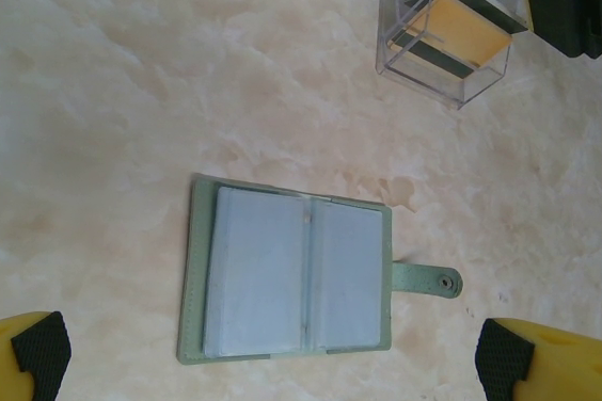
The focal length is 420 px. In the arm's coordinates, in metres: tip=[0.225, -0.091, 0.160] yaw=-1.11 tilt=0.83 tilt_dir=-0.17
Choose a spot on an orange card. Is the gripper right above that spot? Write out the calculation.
Orange card: at (453, 34)
Going straight down, the gripper lands at: (117, 292)
Gap right in the image ≈ 0.228 m
Gap up in the image ≈ 0.193 m
Image right, in the arm's axes = (cos(yaw), sin(yaw)) = (cos(-1.11), sin(-1.11)) = (0.445, -0.896)
Image up, in the arm's axes = (-sin(yaw), cos(yaw)) = (0.896, 0.445)
Move = gap right × image right + gap up × image up = 0.228 × (0.445, -0.896) + 0.193 × (0.896, 0.445) = (0.274, -0.118) m
New position = tip + move = (0.225, -0.091) + (0.274, -0.118) = (0.499, -0.209) m
Distance to move = √(0.274² + (-0.118)²) = 0.298 m
Lined up (within 0.02 m)? 0.298 ≥ 0.02, so no
